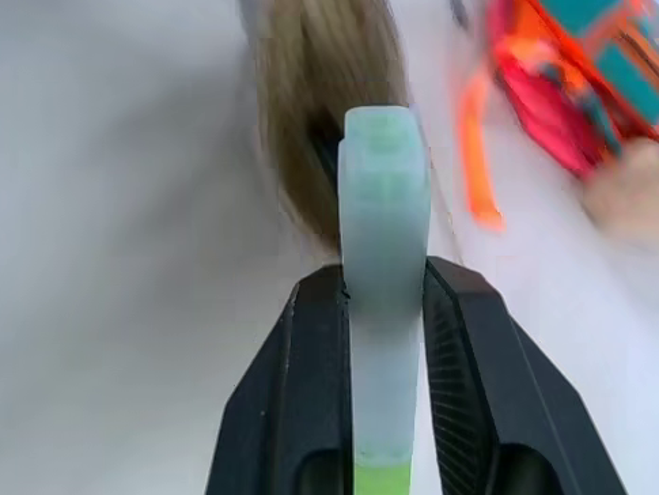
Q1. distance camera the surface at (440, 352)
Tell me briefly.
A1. Measured from the camera, the surface at (440, 352) is 8.3 cm away.

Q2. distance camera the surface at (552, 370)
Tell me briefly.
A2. Measured from the camera, the surface at (552, 370) is 6.6 cm away.

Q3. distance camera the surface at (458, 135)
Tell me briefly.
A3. Measured from the camera, the surface at (458, 135) is 42.2 cm away.

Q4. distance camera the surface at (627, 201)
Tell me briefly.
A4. Measured from the camera, the surface at (627, 201) is 46.3 cm away.

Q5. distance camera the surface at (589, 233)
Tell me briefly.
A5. Measured from the camera, the surface at (589, 233) is 45.3 cm away.

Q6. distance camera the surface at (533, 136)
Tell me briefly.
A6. Measured from the camera, the surface at (533, 136) is 47.5 cm away.

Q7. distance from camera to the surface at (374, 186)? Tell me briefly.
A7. The depth of the surface at (374, 186) is 8.8 cm.

